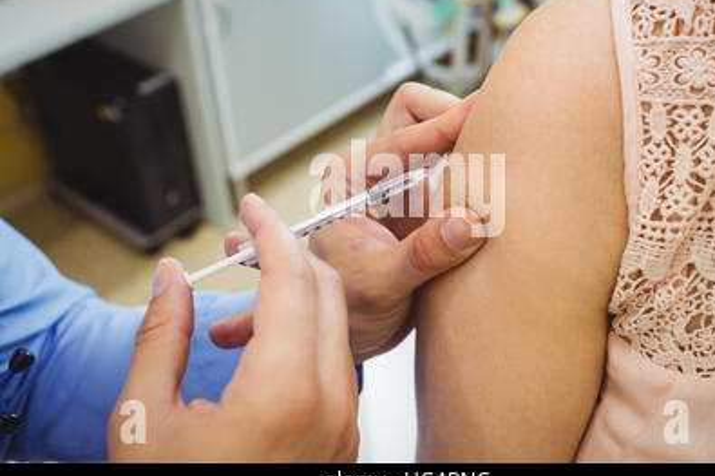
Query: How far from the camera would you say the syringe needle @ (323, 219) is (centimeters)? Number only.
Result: 37.3
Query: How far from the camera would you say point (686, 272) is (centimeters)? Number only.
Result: 33.3
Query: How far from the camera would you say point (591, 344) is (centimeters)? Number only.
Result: 35.4
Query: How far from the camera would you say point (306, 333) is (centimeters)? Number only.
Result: 31.9
